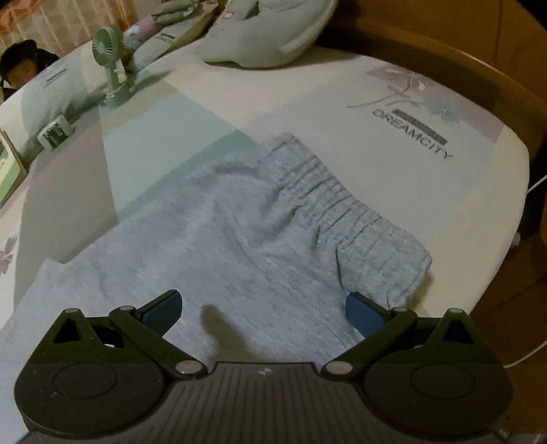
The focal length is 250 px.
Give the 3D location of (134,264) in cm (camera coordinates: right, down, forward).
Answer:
(-11.0, 2.5, 19.3)

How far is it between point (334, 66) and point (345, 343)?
0.410 meters

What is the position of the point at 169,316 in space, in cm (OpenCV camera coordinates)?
(-4.7, 3.9, 11.2)

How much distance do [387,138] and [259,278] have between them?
0.192 metres

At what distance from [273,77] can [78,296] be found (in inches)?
15.77

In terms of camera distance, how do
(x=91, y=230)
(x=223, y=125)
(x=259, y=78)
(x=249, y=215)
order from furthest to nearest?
(x=259, y=78)
(x=223, y=125)
(x=91, y=230)
(x=249, y=215)

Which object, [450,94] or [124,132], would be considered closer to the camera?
[450,94]

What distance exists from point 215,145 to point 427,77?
36.1cm

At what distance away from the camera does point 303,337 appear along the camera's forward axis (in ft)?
0.481

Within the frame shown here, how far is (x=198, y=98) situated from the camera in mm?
365

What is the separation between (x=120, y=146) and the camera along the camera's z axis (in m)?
0.345

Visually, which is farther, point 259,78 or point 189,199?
point 259,78

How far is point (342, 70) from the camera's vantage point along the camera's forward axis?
33.5cm

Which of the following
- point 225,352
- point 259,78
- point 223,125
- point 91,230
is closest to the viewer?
point 225,352

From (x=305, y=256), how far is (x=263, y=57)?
1.198 feet

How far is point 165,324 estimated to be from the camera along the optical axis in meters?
0.109

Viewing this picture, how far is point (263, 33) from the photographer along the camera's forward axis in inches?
12.74

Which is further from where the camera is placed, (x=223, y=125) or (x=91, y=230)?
(x=223, y=125)

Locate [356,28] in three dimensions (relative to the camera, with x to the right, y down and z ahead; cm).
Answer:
(16.9, -38.3, 33.3)

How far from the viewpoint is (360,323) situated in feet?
0.362

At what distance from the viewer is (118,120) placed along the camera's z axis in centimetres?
41.2

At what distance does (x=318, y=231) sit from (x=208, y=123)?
236mm

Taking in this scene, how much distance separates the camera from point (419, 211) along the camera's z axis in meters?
0.178
